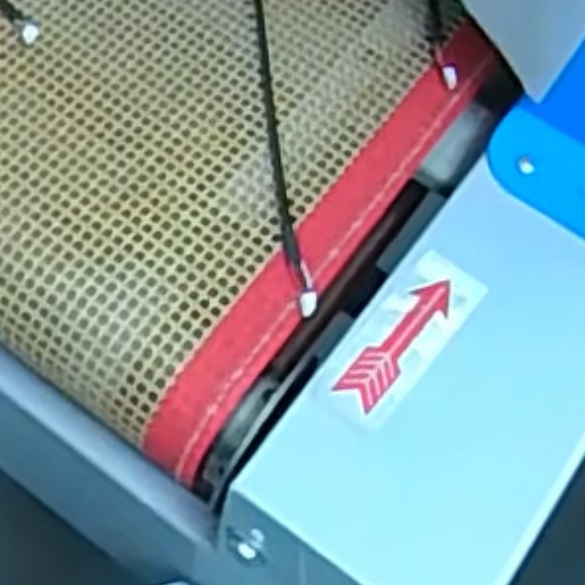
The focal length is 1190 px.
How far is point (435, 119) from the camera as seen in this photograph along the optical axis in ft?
1.563

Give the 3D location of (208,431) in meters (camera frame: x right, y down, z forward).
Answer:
(-0.029, 0.047, 0.410)

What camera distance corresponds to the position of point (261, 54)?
19.04 inches

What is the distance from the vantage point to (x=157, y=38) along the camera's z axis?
1.568ft

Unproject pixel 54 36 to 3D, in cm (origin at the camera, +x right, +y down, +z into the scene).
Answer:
(-9.6, -10.3, 46.9)

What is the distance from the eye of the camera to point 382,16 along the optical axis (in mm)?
499

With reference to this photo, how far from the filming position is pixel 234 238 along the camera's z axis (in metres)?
0.442

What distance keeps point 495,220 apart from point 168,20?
0.512 feet

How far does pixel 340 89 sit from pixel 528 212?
0.091 m

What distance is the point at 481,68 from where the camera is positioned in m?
0.486

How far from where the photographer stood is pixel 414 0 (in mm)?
503

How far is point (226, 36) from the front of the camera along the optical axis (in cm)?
48.3

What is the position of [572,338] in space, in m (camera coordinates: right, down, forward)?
(0.097, 0.015, 0.427)

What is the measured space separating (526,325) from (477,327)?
0.059 feet

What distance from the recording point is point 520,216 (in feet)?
1.464
